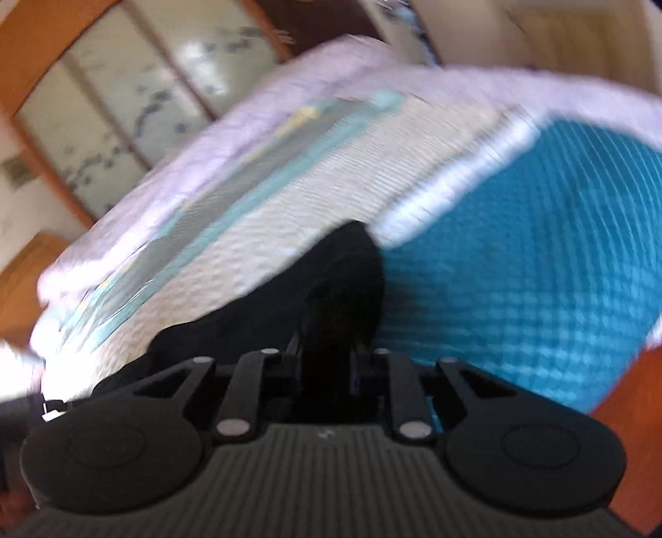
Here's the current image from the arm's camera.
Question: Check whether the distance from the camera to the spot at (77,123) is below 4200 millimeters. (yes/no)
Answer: yes

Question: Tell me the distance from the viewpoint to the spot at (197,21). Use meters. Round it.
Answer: about 1.57 meters

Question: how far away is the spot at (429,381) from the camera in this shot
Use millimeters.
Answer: about 83 millimeters

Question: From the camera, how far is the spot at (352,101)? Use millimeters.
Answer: about 680 millimeters

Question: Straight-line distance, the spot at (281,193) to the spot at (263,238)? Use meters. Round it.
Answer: about 0.12 meters

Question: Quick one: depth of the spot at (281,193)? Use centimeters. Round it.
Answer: about 50 centimeters

